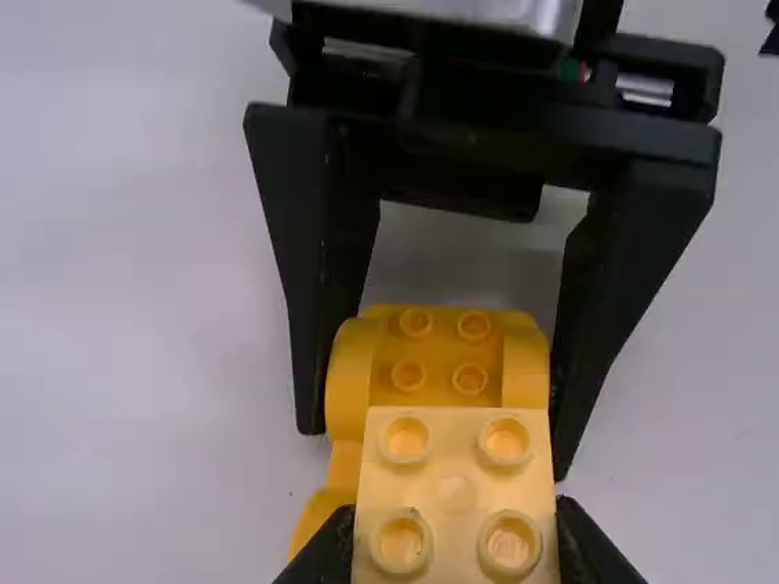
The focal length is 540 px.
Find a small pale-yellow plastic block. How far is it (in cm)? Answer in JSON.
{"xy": [455, 554], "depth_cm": 8.1}
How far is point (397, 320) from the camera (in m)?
0.128
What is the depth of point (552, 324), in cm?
17.8
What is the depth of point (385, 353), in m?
0.127
